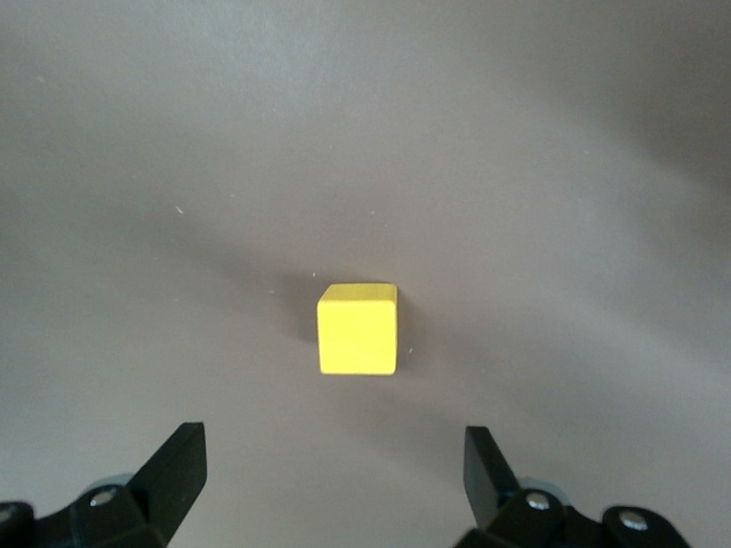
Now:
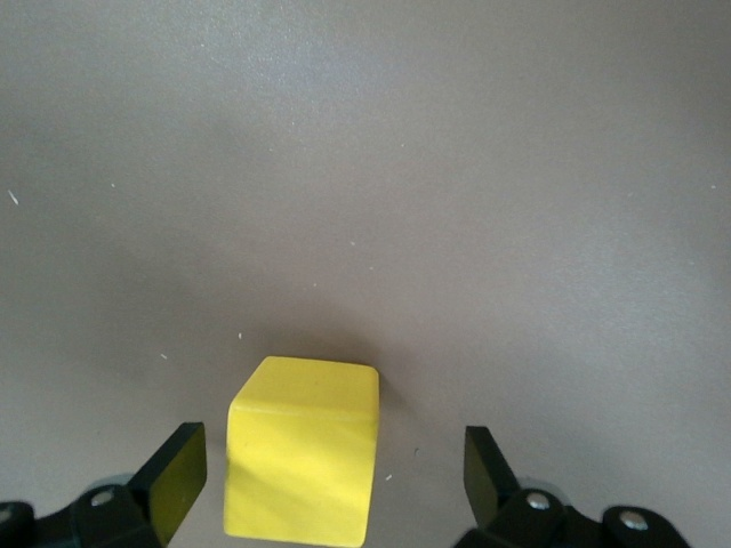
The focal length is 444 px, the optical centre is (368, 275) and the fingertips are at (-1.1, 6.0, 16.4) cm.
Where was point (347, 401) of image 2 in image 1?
[378, 296]
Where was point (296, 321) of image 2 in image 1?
[345, 261]
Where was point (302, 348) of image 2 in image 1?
[350, 277]
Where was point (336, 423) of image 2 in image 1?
[373, 306]
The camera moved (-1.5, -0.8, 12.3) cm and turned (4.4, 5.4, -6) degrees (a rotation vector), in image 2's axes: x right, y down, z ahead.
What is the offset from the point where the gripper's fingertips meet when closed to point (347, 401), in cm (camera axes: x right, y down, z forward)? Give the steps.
In image 1: (378, 296)
Lens distortion: small
With the camera's turn undone = (378, 296) rotated by (-4.4, -5.4, 6) degrees = (332, 329)
Disparity in y = 329 - 401 = -72 px
Pixels from centre = 329 - 275 = 54 px
Depth = (focal length * move down - pixels from centre * move ahead) / disparity = (444 * (-0.8) - 54 * 12.3) / (-72) = (-355.2 - 664.2) / (-72) = -1019.4 / (-72) = 14.2 cm
Right of the camera = (x - centre x) * depth / focal length = (347 - 368) * 14.2 / 444 = -0.7 cm
Down from the camera = (y - centre y) * depth / focal length = (401 - 275) * 14.2 / 444 = 4.0 cm
Offset = (right, down, depth) - fingertips = (-0.7, 4.0, 14.2) - (-1.1, 6.0, 16.4) = (0.4, -2.0, -2.2) cm
Is that point where the fingertips would close? no
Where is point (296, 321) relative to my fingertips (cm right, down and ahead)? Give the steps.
In image 1: (345, 261)
Lens distortion: small, but the point shifts too little to triangulate reliably
Depth: about 18.7 cm
Right of the camera = (x - centre x) * depth / focal length = (296 - 368) * 18.7 / 444 = -3.0 cm
Down from the camera = (y - centre y) * depth / focal length = (321 - 275) * 18.7 / 444 = 1.9 cm
Offset = (right, down, depth) - fingertips = (-3.0, 1.9, 18.7) - (-1.1, 6.0, 16.4) = (-1.9, -4.1, 2.3) cm
Is that point where the fingertips would close? no
